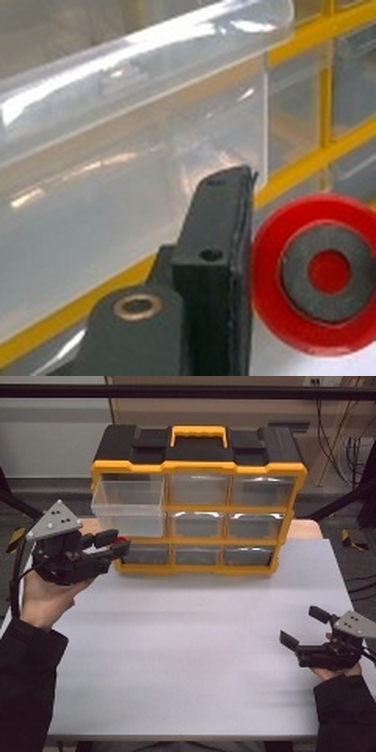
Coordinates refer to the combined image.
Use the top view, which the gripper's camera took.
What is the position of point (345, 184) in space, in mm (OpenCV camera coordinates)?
(123, -3, 436)

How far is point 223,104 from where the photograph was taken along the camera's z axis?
0.621ft

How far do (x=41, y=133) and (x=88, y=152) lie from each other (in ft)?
0.119

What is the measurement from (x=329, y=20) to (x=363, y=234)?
0.270 m

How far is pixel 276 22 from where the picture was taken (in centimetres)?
16.0

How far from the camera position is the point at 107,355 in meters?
0.063

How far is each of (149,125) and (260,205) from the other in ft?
0.648

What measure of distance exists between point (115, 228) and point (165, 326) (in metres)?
0.124

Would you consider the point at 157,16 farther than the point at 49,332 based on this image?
No

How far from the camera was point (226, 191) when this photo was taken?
0.315ft

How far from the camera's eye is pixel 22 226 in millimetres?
168

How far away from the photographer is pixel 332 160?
392 mm

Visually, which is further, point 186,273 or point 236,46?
point 236,46

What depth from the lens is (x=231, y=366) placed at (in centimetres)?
7.7

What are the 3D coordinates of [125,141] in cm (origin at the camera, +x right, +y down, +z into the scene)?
(-1.8, -1.4, 17.6)

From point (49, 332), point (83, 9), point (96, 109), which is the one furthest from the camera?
point (49, 332)

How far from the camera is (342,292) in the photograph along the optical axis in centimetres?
8.6
